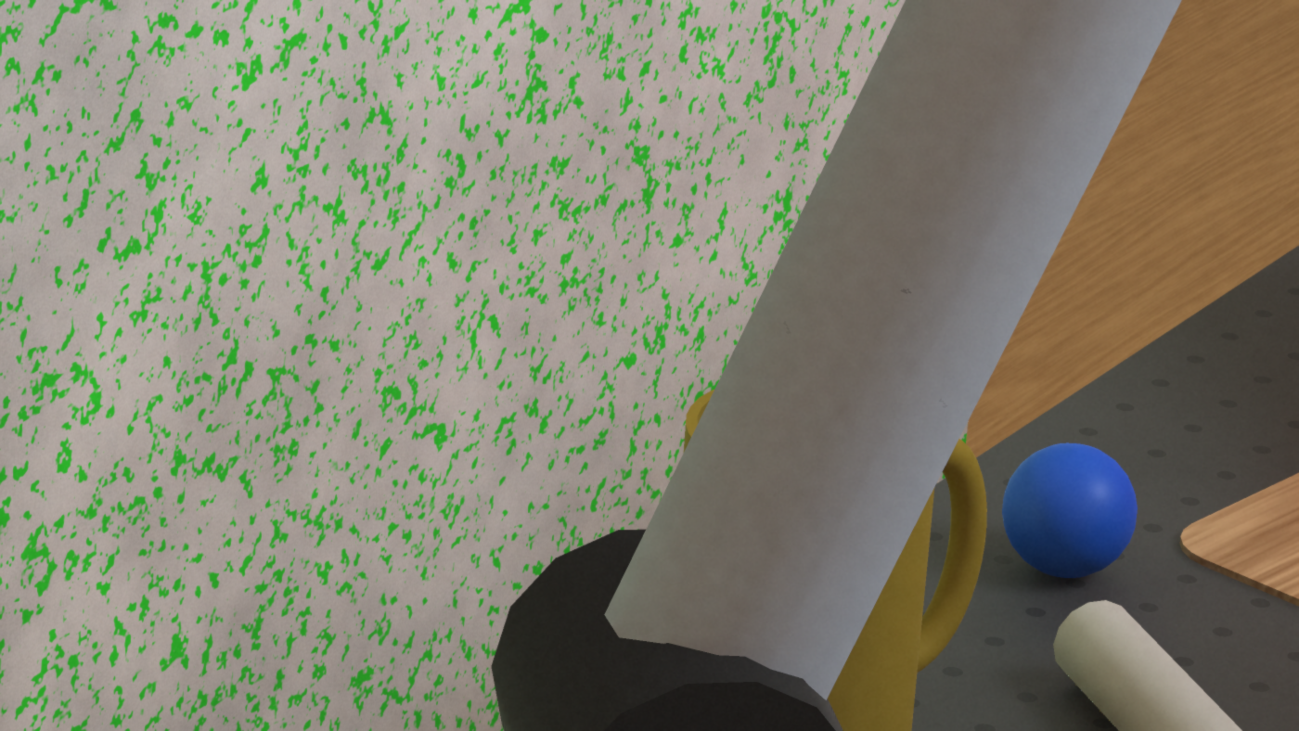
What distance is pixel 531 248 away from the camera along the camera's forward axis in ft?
5.794

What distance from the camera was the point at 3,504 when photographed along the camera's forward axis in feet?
5.080

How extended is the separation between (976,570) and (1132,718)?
0.059 m

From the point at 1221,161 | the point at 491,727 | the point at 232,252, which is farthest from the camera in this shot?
the point at 1221,161

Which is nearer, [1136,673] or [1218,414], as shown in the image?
[1136,673]

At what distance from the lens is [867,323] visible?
1.098 metres

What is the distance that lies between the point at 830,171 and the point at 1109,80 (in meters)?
0.063

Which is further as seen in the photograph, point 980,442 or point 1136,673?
point 980,442

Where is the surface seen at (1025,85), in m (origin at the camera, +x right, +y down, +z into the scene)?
(0.076, -0.057, 1.080)

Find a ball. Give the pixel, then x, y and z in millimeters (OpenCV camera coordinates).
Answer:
(1069,510), at (123, 42, 1560)

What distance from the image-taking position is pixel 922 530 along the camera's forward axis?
140.8 centimetres

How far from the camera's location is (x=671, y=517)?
1.128 metres

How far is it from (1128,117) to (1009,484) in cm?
257.0

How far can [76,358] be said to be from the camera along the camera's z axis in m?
1.560

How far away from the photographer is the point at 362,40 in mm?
1644

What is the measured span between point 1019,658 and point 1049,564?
45 mm

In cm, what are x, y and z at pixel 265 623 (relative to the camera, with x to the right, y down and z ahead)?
(-12.1, 8.2, 168.9)

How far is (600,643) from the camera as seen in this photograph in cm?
113.5
